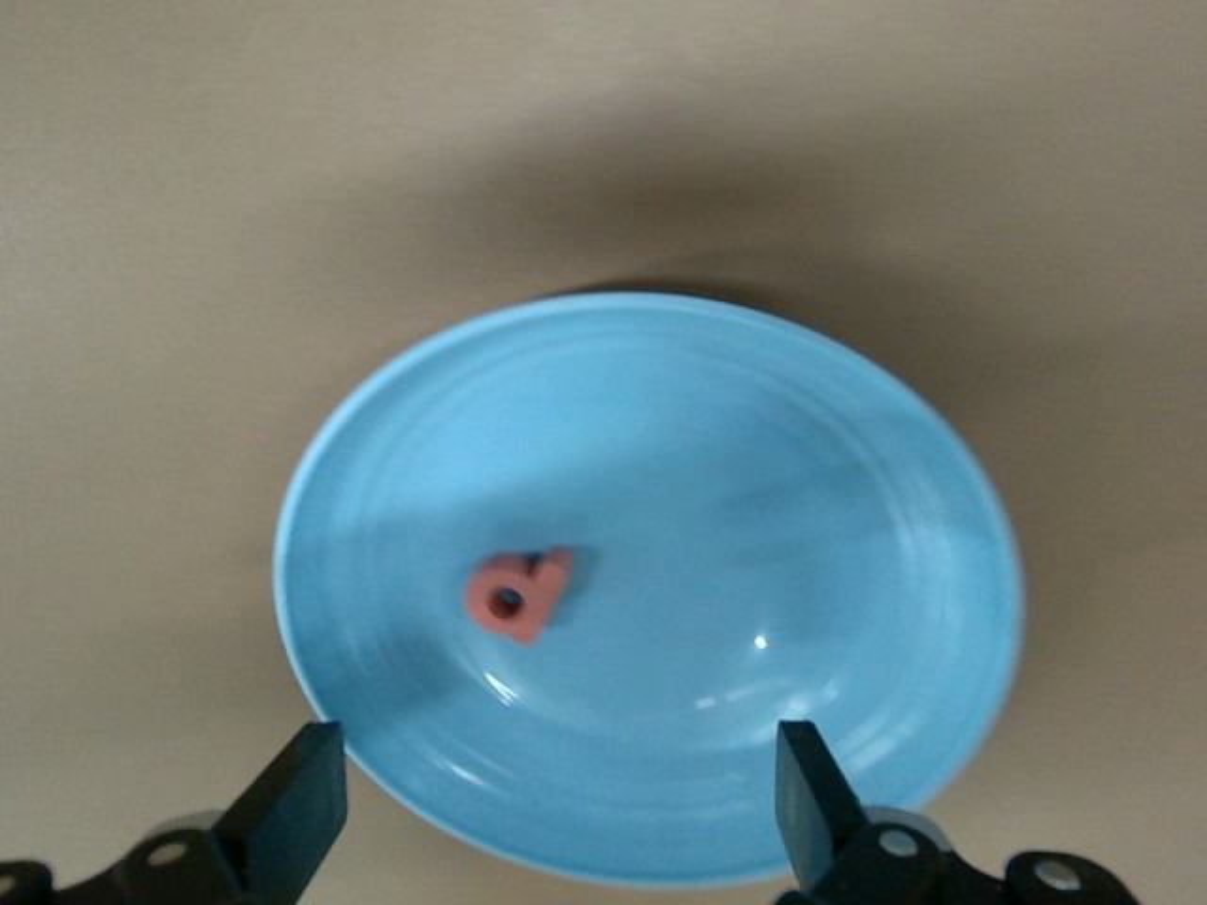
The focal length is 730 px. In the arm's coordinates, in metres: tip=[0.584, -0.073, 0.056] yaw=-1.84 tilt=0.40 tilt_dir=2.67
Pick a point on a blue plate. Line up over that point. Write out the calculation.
Blue plate: pixel (789, 542)
Where the gripper would land: (587, 592)
Gap right in the picture ≈ 0.056 m
Gap up in the picture ≈ 0.020 m
Picture right, in the arm's axes = (cos(yaw), sin(yaw)) = (cos(-1.84), sin(-1.84)) = (-0.266, -0.964)
Picture up, in the arm's axes = (-sin(yaw), cos(yaw)) = (0.964, -0.266)
Move = gap right · picture right + gap up · picture up = 0.056 · (-0.266, -0.964) + 0.020 · (0.964, -0.266) = (0.004, -0.059) m
New position = tip + move = (0.584, -0.073) + (0.004, -0.059) = (0.588, -0.132) m
Length of the move = √(0.004² + (-0.059)²) = 0.059 m
Lined up to begin with (within 0.02 m)? 0.059 ≥ 0.02, so no
